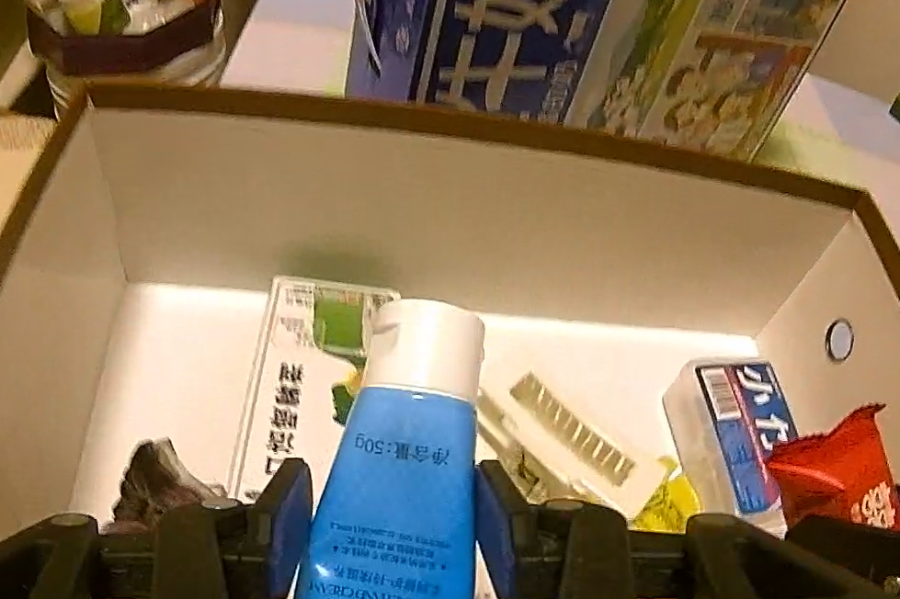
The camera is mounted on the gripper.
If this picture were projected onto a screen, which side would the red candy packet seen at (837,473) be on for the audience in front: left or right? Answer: right
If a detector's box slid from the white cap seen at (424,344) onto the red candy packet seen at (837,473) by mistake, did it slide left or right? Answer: right
